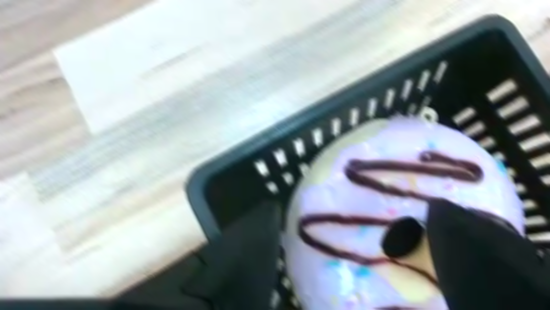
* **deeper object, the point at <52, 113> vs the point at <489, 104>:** The point at <52, 113>.
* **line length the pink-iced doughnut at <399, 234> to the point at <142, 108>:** 11.9 centimeters.
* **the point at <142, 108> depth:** 17.7 centimeters.
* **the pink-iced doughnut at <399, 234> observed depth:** 11.9 centimeters.
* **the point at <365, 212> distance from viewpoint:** 11.8 centimeters.
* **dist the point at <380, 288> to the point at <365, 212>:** 2.3 centimeters.
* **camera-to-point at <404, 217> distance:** 11.7 centimeters.
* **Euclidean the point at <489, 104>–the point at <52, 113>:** 17.5 centimeters.
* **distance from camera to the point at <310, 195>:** 12.1 centimeters.
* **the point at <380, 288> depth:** 11.7 centimeters.
